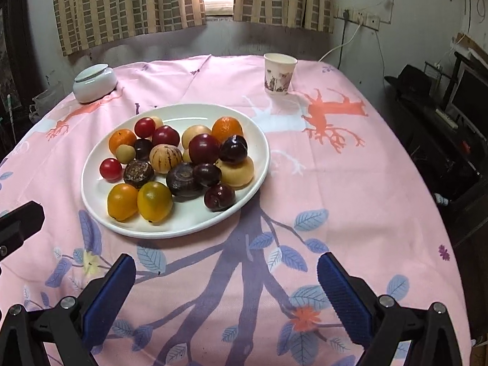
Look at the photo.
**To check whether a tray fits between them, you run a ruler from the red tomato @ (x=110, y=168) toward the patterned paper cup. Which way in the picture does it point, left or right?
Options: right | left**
right

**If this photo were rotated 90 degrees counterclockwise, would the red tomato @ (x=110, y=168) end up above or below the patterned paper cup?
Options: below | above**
below

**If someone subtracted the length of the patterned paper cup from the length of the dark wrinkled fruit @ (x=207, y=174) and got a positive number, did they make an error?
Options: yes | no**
yes

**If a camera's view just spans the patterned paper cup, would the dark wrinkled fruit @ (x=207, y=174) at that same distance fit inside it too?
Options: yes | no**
yes

